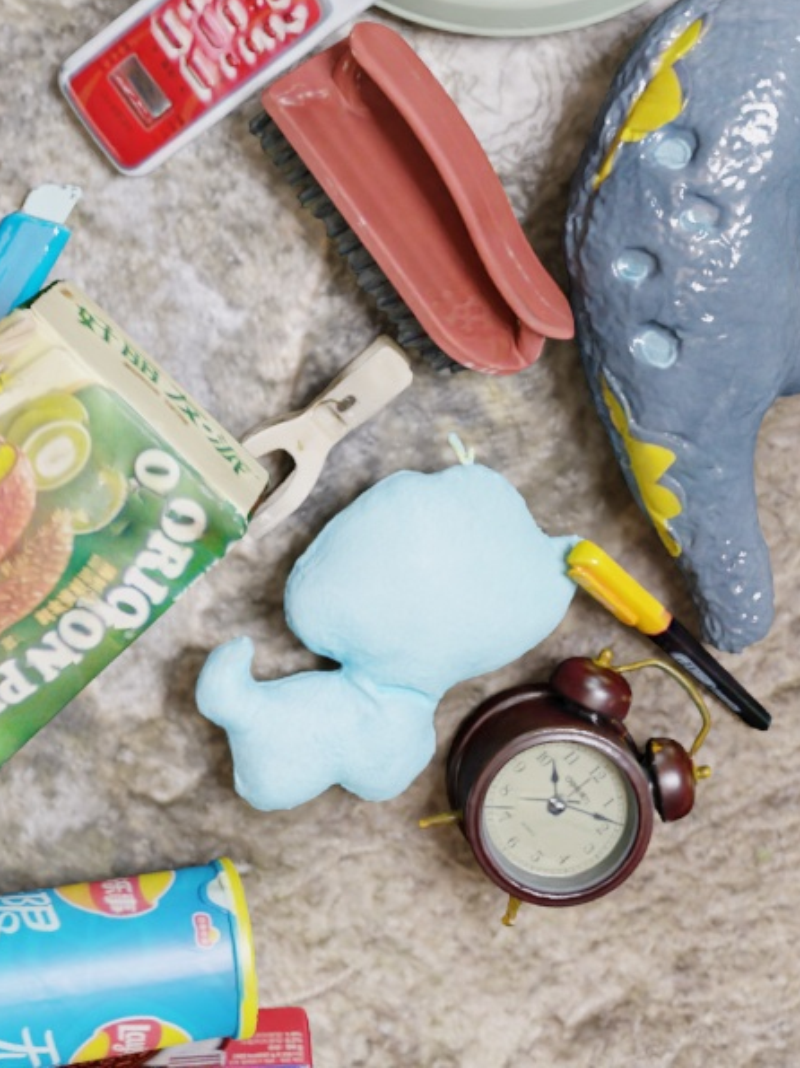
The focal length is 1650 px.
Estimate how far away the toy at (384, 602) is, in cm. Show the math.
Endpoints: (519, 492), (238, 793)
True size ≈ 16.6 cm
Apparent size = √((519 - 238)² + (793 - 492)²) = 412 px
Depth = focal length · true size / apparent size = 1650 · 16.6 / 412 = 66.5 cm
